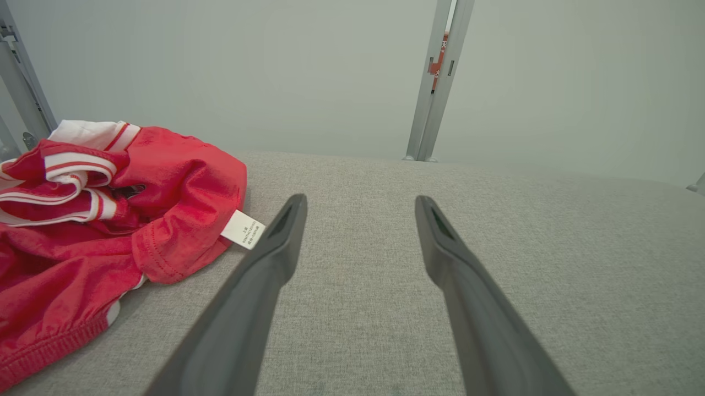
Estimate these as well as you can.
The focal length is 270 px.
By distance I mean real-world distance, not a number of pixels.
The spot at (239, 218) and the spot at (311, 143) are 52 centimetres apart.
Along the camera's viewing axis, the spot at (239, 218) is 24 centimetres out.
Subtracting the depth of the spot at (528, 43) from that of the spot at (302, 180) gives -26 centimetres.
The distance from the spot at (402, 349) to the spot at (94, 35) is 88 centimetres.
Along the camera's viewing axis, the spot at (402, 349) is 19 centimetres out.
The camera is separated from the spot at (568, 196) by 39 centimetres.
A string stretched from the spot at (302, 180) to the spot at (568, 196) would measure 39 centimetres.
